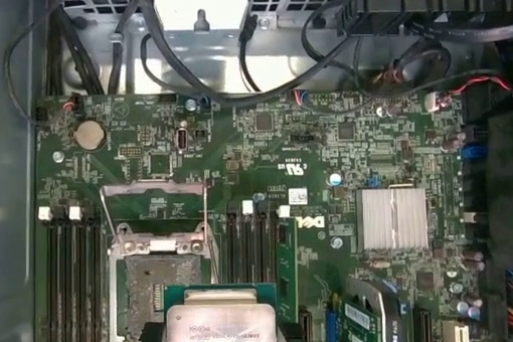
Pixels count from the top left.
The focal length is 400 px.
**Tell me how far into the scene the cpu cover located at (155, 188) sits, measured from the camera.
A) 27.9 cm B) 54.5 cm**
A

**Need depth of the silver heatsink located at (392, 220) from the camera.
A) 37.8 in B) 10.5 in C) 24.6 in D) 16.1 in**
B

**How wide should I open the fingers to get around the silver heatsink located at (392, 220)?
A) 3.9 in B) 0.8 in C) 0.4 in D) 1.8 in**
D

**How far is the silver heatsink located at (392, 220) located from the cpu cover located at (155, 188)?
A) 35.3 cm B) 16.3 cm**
B

